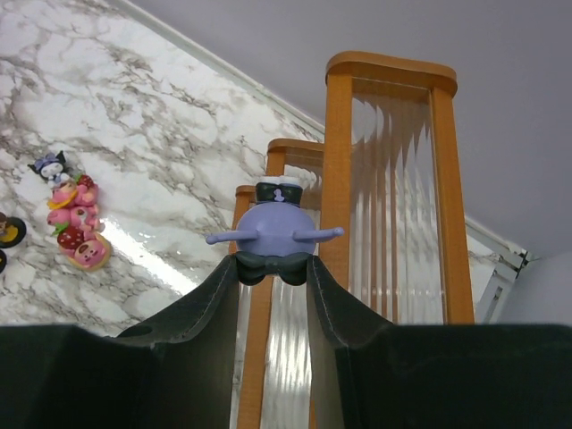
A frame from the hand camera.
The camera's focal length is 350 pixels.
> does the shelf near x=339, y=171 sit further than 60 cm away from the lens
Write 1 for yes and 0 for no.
0
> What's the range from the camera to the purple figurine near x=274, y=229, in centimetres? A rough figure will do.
I'd estimate 14 cm.
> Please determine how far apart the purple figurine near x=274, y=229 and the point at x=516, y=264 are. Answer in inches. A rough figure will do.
About 23 in, straight-line.
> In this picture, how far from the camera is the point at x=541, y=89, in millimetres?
The point at x=541, y=89 sits about 376 mm away.
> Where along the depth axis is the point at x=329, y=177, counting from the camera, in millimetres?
Looks like 249 mm.
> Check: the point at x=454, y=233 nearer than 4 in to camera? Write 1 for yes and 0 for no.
0
